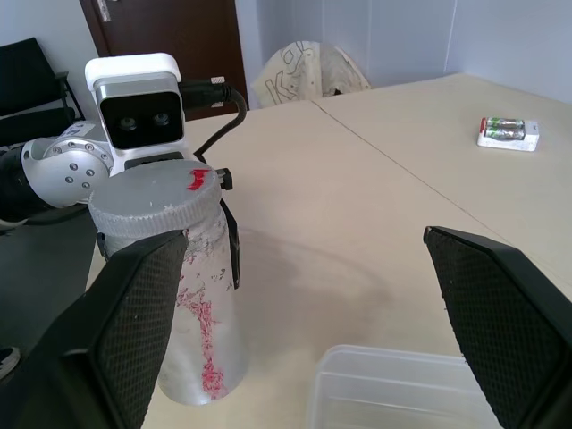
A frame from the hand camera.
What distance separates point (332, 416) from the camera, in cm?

21.7

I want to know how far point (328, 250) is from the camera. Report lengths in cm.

35.3

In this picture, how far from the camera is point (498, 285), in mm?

70

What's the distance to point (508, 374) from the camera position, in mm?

67

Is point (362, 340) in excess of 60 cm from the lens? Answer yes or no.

no

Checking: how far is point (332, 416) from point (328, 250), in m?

0.162

